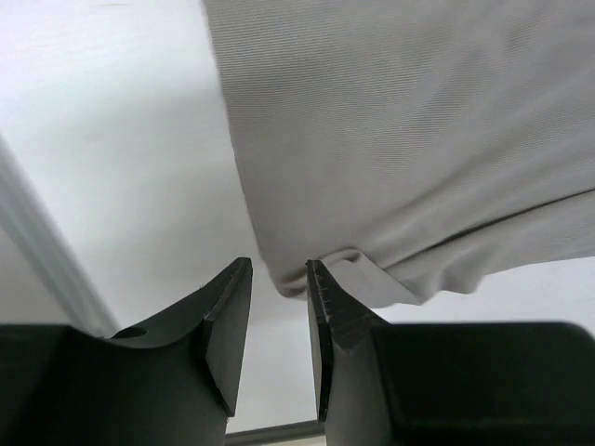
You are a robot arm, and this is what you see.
Estimate the distance from the camera to the surface at (431, 170).
Answer: 19.0 cm
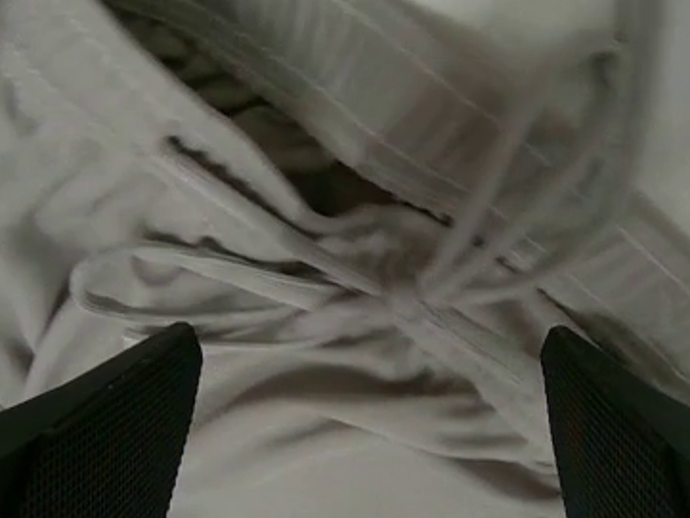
Estimate the distance from the camera to the surface at (524, 222).
Answer: 18.3 cm
